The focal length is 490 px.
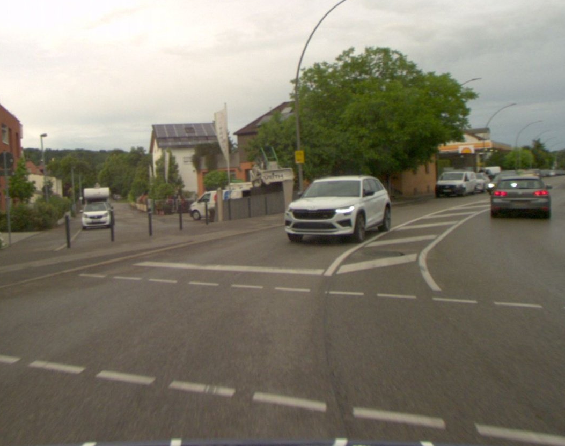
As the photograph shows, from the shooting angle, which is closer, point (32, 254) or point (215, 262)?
point (215, 262)

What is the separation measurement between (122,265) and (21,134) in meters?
41.5

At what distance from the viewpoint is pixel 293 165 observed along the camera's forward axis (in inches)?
1127

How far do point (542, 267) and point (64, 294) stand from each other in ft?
28.5

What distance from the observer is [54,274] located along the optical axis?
874 centimetres

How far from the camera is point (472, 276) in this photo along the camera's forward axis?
9.42 m

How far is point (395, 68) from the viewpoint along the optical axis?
1402 inches

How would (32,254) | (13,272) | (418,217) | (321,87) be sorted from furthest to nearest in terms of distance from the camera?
(321,87) → (418,217) → (32,254) → (13,272)

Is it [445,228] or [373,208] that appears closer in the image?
[373,208]

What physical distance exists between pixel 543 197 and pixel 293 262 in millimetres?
10943

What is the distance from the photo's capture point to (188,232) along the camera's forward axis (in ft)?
54.8

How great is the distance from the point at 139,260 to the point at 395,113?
78.7 ft

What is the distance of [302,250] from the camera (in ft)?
40.7

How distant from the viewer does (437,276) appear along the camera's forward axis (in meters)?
9.36

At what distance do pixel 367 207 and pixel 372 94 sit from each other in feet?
70.3

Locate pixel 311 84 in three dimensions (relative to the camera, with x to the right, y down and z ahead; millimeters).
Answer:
(1602, -9357, 33641)

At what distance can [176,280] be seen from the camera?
852 cm

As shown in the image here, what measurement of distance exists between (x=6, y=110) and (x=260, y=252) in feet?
113

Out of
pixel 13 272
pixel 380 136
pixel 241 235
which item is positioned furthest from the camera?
pixel 380 136

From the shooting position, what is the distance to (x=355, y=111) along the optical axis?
30.8 meters

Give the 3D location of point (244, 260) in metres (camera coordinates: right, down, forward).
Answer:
(-0.93, 0.82, 10.82)

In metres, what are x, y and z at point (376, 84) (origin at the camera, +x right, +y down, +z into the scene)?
(5.76, -9.16, 33.70)

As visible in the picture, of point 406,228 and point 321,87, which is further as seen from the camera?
point 321,87
